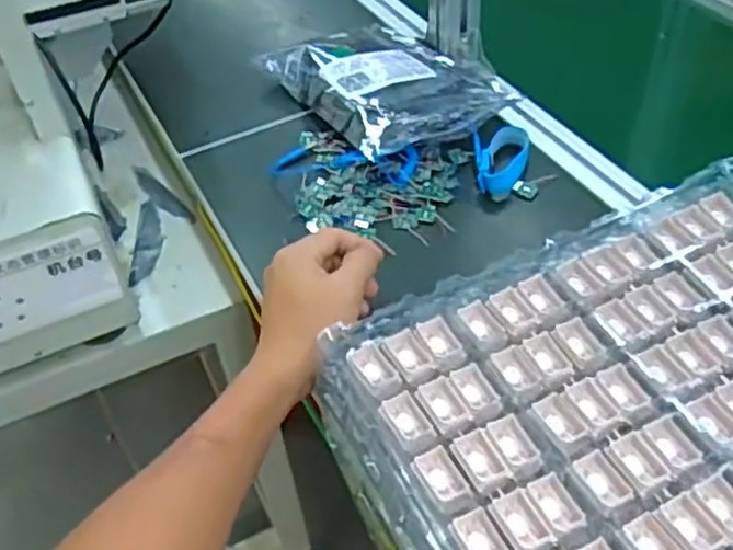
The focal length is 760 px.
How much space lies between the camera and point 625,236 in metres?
0.551

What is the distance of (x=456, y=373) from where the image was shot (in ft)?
1.596

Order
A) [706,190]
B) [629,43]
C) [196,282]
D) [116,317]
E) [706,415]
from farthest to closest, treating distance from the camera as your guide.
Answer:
1. [629,43]
2. [196,282]
3. [116,317]
4. [706,190]
5. [706,415]

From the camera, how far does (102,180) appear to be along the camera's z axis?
84.7cm

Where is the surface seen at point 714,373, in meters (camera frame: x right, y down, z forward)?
(0.218, 0.061, 0.476)

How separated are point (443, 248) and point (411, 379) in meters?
0.172

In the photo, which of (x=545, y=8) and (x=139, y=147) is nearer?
(x=139, y=147)

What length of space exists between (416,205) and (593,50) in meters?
0.636

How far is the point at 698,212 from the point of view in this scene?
0.566 metres

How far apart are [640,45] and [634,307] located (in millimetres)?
713

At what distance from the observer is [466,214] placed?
0.657 meters

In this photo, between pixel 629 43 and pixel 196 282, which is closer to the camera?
pixel 196 282

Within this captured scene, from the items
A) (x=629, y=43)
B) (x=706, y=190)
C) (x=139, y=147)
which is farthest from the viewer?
(x=629, y=43)

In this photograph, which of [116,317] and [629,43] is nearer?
[116,317]

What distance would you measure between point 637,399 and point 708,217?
171 mm

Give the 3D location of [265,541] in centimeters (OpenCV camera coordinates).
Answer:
(-14.2, 37.6, 107.3)

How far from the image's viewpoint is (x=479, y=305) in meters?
0.521

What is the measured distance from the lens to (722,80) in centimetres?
143.0

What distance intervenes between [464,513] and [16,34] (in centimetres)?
49.2

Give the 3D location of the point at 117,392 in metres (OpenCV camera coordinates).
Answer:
(-0.358, 0.170, 1.096)

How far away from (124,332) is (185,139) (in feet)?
0.664

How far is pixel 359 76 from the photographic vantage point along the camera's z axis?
29.52 inches

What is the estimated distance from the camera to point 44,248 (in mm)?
582
